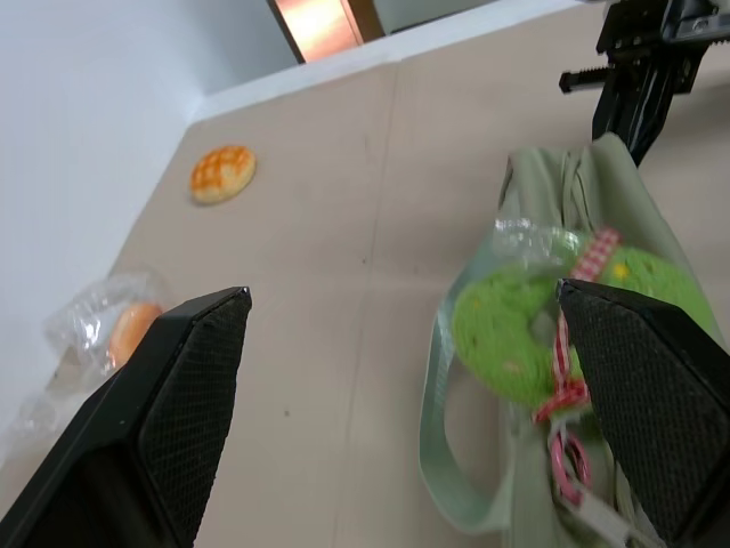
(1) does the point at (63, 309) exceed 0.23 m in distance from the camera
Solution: Yes.
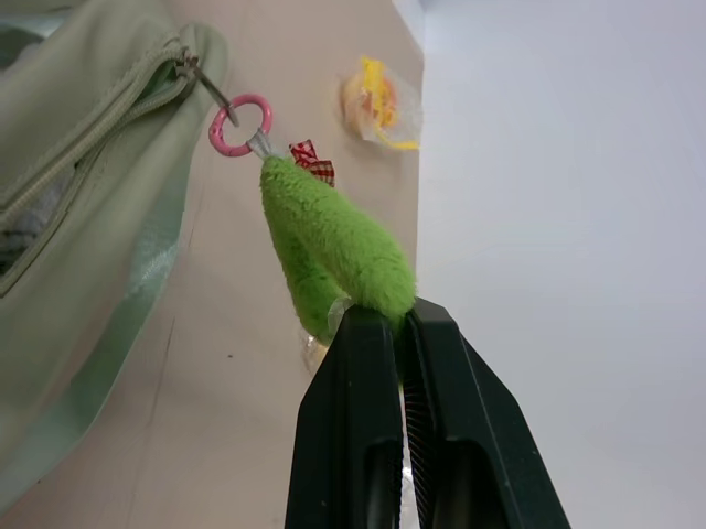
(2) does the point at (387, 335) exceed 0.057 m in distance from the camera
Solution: Yes.
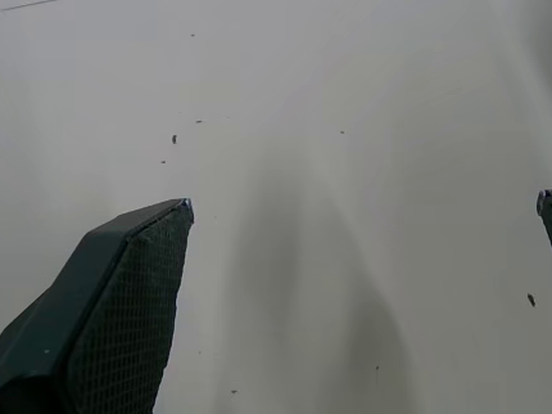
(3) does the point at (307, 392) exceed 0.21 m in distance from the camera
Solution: No.
